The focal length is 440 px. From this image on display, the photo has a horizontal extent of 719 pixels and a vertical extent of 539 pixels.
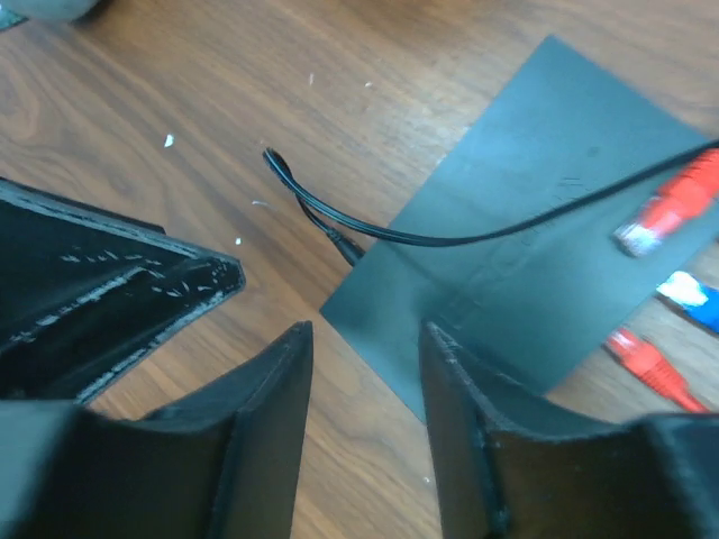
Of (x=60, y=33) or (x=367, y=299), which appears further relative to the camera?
(x=60, y=33)

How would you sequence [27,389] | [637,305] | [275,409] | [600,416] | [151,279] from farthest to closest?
[600,416] → [637,305] → [151,279] → [27,389] → [275,409]

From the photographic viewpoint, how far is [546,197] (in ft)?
0.586

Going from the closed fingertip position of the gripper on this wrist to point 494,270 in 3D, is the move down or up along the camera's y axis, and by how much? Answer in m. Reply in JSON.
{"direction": "up", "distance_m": 0.021}

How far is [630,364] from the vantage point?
0.583 feet

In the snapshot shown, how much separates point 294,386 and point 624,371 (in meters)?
0.156

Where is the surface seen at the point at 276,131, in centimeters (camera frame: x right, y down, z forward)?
(-5.3, -8.4, 25.7)

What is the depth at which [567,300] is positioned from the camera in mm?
176

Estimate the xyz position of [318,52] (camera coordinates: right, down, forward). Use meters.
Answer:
(-0.028, -0.126, 0.246)

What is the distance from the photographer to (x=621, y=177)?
0.168 m

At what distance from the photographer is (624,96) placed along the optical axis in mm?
168

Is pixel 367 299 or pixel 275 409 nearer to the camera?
pixel 275 409

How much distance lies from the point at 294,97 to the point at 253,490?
22.9cm

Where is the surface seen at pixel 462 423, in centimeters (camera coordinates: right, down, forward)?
(1.6, 2.5, 7.6)

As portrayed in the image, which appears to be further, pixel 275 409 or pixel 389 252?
pixel 389 252

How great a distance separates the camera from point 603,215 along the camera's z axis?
0.560 ft

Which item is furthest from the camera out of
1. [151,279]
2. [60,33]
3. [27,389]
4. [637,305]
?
[60,33]

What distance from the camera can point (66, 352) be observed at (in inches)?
4.75

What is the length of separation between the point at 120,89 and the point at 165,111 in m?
0.048

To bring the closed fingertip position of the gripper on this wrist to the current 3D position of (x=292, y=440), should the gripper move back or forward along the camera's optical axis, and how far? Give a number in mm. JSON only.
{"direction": "back", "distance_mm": 46}

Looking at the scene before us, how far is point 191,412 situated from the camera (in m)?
0.073

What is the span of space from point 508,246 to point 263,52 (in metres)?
0.186

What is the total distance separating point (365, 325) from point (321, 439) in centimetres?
8.3

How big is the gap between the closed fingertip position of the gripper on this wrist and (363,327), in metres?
0.061

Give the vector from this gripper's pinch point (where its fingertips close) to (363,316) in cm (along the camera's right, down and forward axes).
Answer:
(-0.1, 0.1, 6.0)

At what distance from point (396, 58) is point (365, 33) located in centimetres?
2.4

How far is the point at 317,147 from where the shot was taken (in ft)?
0.810
